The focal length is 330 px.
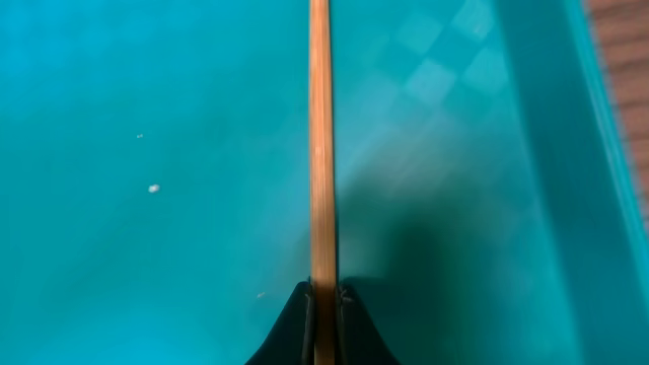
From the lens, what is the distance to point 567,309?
0.09 metres

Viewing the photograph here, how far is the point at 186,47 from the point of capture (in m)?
0.12

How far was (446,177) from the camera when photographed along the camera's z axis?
9.6 cm

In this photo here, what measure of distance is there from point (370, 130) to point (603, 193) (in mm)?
61

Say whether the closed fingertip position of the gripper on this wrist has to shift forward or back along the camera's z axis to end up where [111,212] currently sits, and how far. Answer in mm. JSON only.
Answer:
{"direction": "forward", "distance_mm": 19}

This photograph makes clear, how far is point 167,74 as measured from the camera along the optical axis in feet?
0.38

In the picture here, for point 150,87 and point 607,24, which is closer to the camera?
point 607,24

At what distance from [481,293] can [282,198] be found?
0.209 ft

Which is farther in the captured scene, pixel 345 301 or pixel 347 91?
pixel 347 91

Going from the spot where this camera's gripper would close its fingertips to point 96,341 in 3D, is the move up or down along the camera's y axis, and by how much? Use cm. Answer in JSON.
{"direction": "down", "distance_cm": 2.0}

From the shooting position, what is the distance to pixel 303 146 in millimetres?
104

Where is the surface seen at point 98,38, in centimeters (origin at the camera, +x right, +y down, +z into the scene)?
(-8.6, -5.5, 12.3)

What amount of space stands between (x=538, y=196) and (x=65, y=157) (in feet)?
0.52

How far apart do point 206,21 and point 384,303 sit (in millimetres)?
111

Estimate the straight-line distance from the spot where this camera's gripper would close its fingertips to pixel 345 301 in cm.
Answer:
1.8

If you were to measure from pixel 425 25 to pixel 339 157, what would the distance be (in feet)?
0.16

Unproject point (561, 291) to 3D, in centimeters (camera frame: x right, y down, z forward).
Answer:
(6.4, 2.9, 8.8)

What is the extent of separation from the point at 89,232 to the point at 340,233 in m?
0.09

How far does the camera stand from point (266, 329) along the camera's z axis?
0.10 meters

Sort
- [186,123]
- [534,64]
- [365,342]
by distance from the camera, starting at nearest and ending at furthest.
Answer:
[365,342], [534,64], [186,123]

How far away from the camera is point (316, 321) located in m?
0.10

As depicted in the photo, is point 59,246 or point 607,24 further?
point 59,246

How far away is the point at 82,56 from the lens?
123mm

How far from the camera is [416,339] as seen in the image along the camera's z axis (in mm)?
92

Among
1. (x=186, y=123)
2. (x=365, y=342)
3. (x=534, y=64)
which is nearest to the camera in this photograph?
(x=365, y=342)

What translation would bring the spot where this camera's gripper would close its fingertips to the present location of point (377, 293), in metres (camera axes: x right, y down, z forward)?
(0.016, -0.002, 0.000)

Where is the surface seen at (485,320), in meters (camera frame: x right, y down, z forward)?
(0.044, 0.038, 0.090)
